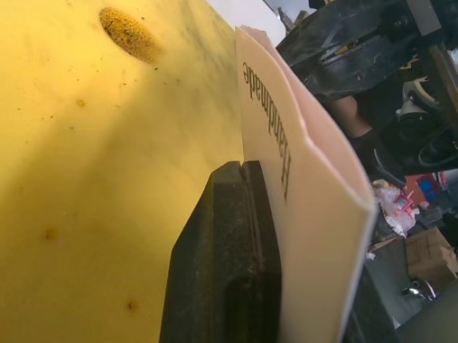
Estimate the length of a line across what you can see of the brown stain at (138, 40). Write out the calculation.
True size ≈ 4.2 cm
Edges: (99, 14), (160, 55)
Size in the image = √((160 - 99)² + (55 - 14)²) = 73 px
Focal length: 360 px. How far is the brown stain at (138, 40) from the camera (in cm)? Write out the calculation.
Depth = focal length · true size / size in the image = 360 · 4.2 / 73 = 20.7 cm
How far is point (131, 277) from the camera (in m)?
0.128
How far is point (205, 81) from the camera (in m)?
0.247
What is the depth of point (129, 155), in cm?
15.9
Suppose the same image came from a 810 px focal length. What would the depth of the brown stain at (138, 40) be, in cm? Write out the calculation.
Depth = focal length · true size / size in the image = 810 · 4.2 / 73 = 46.6 cm
